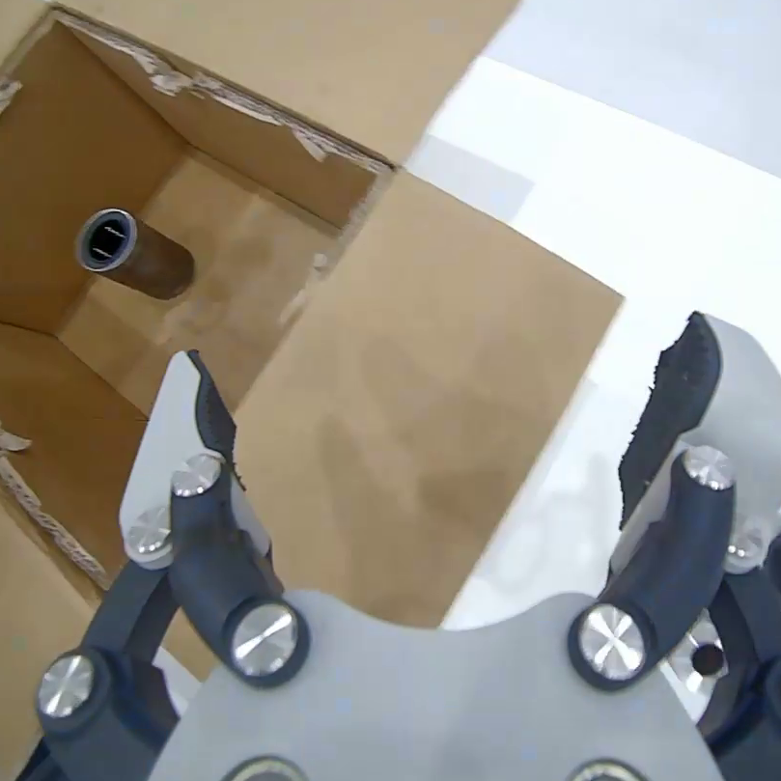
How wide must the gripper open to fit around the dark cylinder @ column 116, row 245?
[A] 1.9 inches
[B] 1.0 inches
[A]
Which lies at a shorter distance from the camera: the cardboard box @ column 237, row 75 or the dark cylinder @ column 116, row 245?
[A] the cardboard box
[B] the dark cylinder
[A]
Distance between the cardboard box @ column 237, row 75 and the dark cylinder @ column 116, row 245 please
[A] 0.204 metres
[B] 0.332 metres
[A]
